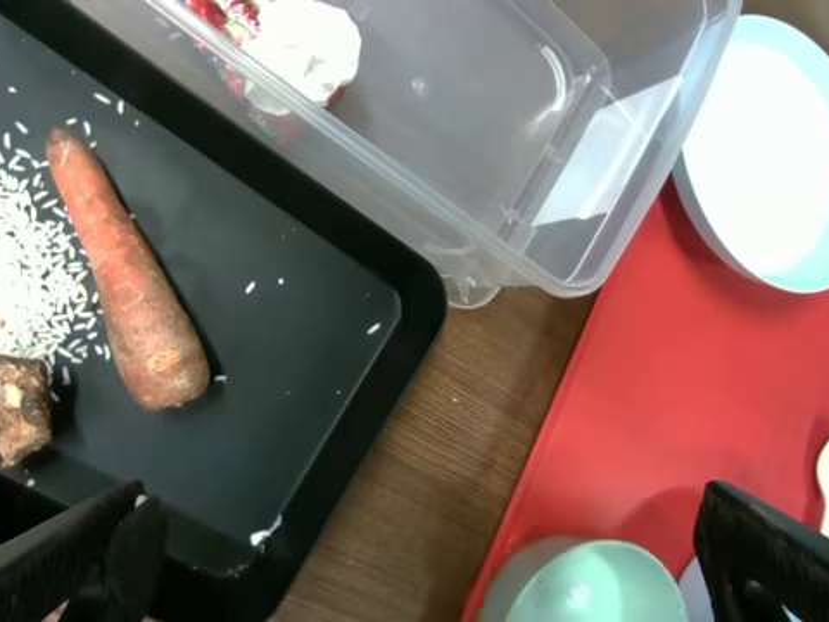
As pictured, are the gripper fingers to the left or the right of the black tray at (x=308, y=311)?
right

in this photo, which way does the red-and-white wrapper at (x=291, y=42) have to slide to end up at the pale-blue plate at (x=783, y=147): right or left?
right

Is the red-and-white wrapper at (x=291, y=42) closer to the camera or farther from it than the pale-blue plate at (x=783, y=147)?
closer

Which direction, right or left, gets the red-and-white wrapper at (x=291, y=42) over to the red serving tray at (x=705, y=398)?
right

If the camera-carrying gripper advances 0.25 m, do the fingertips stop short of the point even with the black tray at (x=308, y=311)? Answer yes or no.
no

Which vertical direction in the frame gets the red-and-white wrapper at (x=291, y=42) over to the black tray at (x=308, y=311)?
down

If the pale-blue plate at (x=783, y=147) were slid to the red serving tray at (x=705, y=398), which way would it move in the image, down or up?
down

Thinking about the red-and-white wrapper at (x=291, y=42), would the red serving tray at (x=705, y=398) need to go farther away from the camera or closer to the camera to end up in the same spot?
closer

